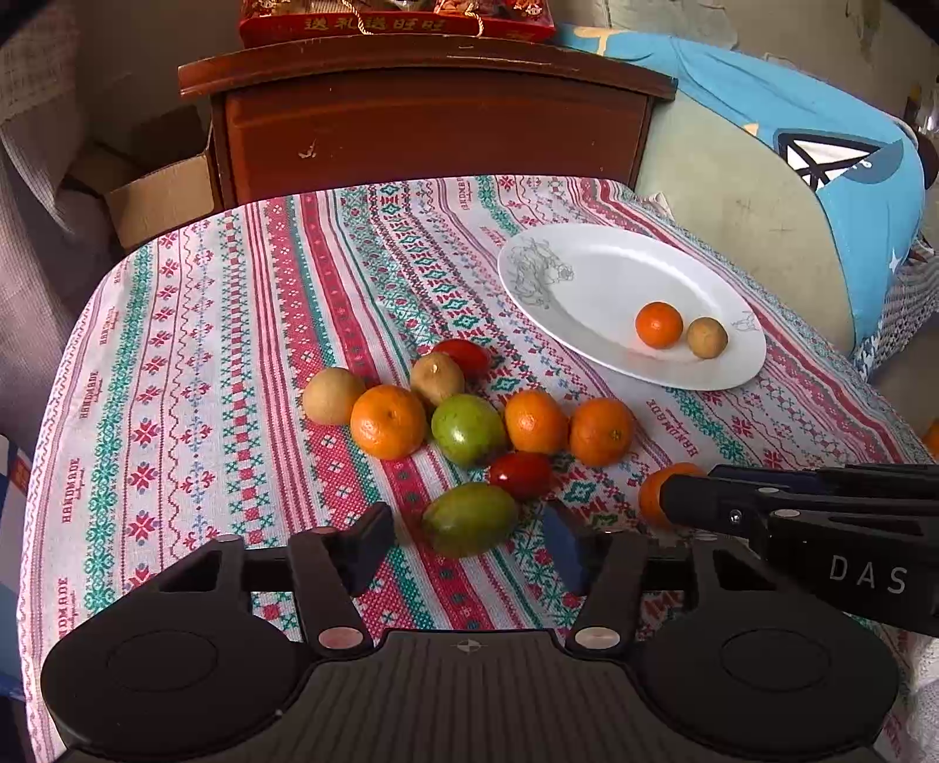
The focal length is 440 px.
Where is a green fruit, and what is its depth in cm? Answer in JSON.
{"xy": [474, 515], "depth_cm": 15.4}
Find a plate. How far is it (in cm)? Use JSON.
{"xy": [581, 279], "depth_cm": 30.5}
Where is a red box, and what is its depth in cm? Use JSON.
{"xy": [529, 30], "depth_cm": 42.4}
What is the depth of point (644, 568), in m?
0.082
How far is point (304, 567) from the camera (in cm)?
8.2
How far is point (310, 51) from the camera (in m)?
0.221
